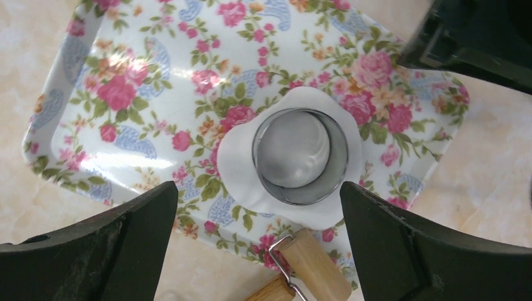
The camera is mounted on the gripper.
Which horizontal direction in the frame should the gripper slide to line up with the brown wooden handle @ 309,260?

right

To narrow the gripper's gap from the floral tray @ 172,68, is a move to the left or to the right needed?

left

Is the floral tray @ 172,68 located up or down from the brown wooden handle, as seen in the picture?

up

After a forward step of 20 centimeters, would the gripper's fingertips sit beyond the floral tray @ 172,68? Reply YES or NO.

YES

